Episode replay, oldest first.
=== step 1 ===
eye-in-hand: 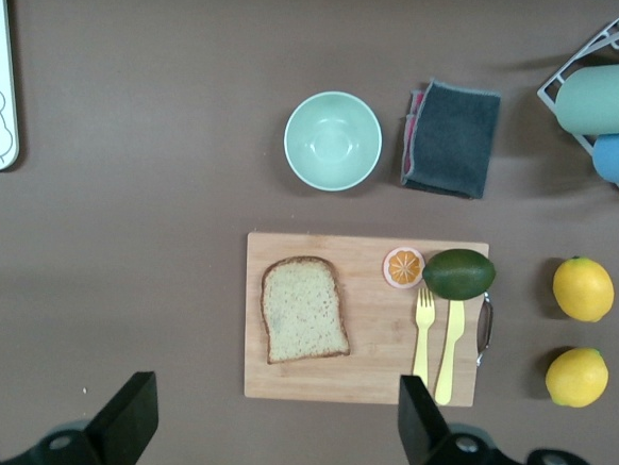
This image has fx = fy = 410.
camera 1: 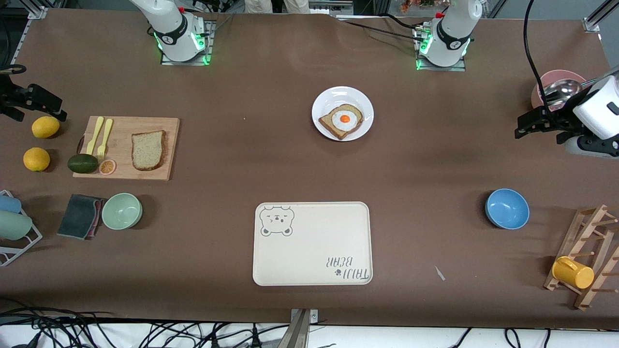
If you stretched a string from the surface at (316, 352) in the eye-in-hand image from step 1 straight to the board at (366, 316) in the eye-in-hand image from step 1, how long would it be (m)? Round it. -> approximately 0.09 m
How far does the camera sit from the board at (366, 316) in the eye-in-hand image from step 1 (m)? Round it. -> approximately 0.57 m
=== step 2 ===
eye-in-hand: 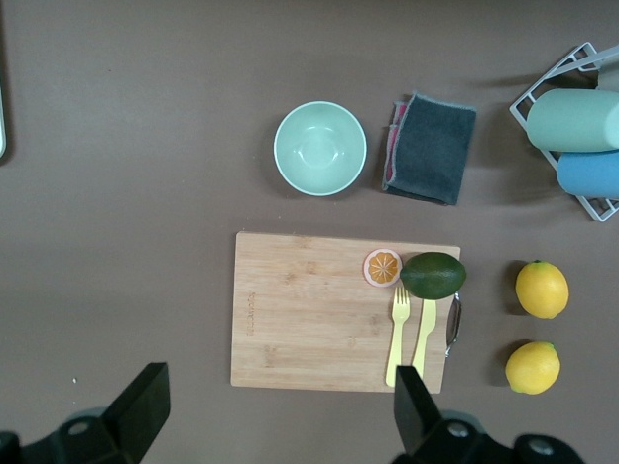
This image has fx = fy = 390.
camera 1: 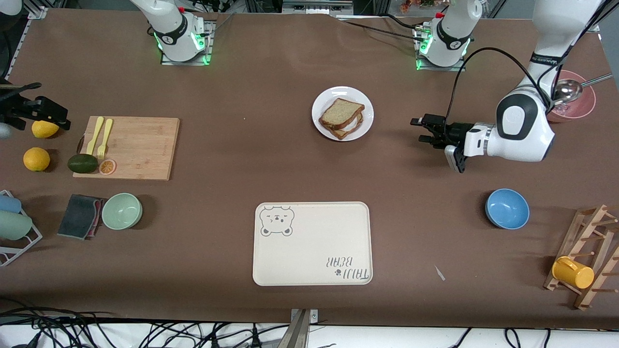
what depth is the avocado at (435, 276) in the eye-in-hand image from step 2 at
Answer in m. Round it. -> approximately 0.51 m
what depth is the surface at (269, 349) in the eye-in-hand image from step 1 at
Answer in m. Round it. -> approximately 0.58 m
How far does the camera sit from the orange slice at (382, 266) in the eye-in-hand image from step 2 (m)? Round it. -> approximately 0.56 m
